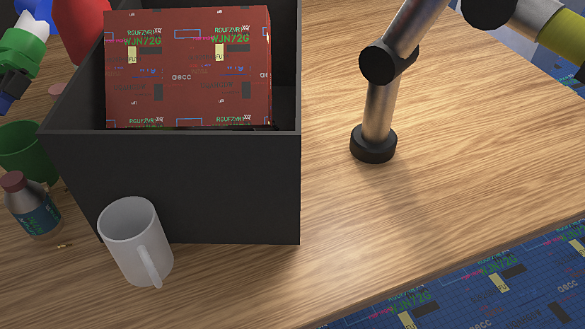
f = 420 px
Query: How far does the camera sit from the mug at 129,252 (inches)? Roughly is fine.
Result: 20
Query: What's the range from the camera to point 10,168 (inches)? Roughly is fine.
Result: 25
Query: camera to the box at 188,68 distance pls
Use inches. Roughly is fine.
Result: 22
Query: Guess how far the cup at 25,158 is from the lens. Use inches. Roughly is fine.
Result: 25
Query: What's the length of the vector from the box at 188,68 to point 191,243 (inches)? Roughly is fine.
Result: 10
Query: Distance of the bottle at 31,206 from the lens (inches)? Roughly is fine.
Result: 23
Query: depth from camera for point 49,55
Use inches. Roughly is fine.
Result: 39
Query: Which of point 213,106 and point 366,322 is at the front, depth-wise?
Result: point 213,106
